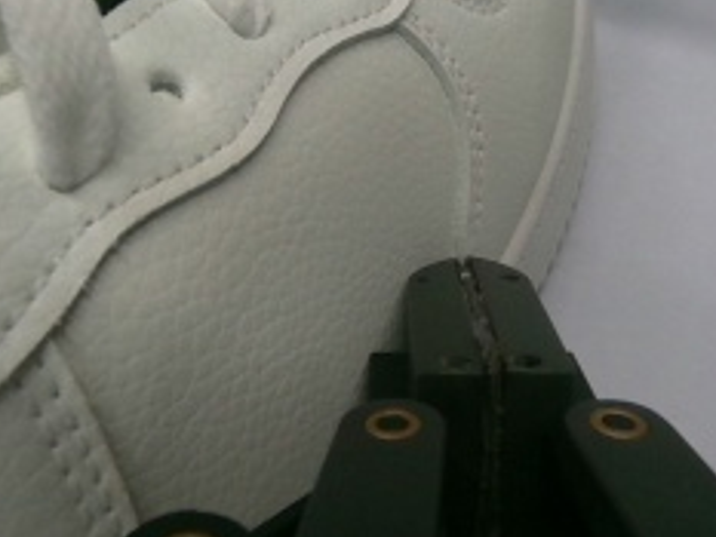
depth reading for the point at (213, 105): 3 in.
depth separation the point at (124, 446) to the point at (686, 240): 3 in.
the point at (606, 280) z-depth: 6 in.
the point at (290, 428) camera range: 3 in.
closer one (the point at (680, 176), the point at (4, 517)): The point at (4, 517).
